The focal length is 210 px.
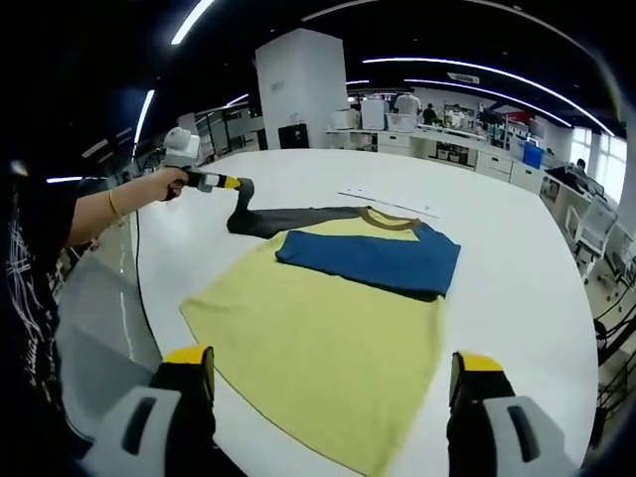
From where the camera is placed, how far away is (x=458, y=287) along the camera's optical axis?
0.895 ft

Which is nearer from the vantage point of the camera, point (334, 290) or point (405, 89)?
point (334, 290)

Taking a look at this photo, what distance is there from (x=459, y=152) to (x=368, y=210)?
466.0 centimetres

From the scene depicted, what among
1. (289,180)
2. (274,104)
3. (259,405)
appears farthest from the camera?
(274,104)

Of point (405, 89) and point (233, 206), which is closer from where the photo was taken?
point (233, 206)

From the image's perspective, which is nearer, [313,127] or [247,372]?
[247,372]

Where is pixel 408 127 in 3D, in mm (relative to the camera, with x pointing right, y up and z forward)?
(904, 1433, 1920)

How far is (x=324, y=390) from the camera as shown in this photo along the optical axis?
186 millimetres

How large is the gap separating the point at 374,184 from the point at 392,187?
59 millimetres

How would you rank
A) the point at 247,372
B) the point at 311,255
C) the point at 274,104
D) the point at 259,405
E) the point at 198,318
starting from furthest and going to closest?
the point at 274,104 → the point at 311,255 → the point at 198,318 → the point at 247,372 → the point at 259,405

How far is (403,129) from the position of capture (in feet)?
6.313

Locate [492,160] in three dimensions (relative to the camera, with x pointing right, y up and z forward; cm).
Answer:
(163.7, 94.5, 145.9)

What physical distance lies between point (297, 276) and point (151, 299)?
12.23 inches

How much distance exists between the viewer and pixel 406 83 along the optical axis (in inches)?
167.67

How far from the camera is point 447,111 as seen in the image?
399.8 centimetres

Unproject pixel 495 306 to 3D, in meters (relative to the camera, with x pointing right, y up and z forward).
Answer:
(0.248, -0.077, 0.233)

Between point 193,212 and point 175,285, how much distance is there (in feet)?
1.342

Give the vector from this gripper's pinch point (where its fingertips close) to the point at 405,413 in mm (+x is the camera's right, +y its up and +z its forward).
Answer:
(65, -102, 25)

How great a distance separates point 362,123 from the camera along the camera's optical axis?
214.0 cm

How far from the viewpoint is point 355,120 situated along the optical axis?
225.3cm

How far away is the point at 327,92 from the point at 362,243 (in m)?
3.204

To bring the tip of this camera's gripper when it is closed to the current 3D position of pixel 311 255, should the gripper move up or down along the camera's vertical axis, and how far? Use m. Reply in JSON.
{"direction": "up", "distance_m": 0.054}

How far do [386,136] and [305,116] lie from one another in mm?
1181

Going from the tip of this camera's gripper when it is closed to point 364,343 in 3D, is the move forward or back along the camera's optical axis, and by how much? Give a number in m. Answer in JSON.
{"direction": "forward", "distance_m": 0.099}

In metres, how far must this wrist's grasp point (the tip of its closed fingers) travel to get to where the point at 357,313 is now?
0.137

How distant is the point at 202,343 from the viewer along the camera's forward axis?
0.233m

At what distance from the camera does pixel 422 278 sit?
0.937ft
